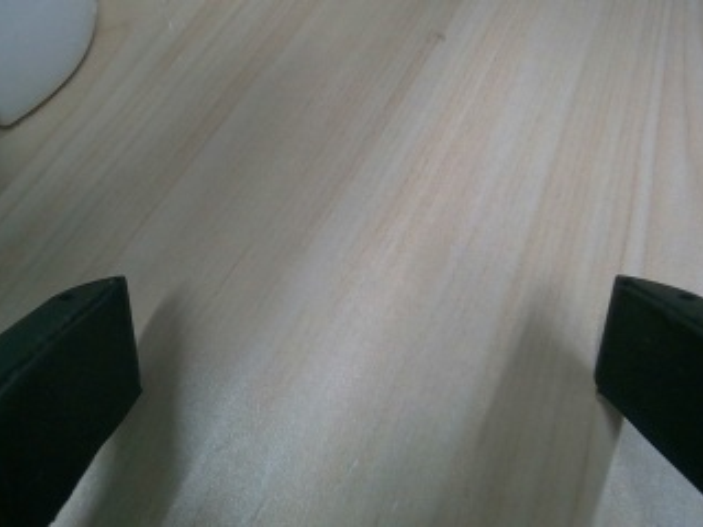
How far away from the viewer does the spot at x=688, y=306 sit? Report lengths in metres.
0.072 metres
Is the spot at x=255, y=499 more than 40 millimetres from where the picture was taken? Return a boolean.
true
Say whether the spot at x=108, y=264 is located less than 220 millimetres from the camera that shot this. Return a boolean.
true
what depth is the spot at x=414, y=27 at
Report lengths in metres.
0.147 metres
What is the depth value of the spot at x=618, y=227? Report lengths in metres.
0.119 metres
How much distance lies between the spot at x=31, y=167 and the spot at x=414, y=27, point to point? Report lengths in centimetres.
11.6 centimetres
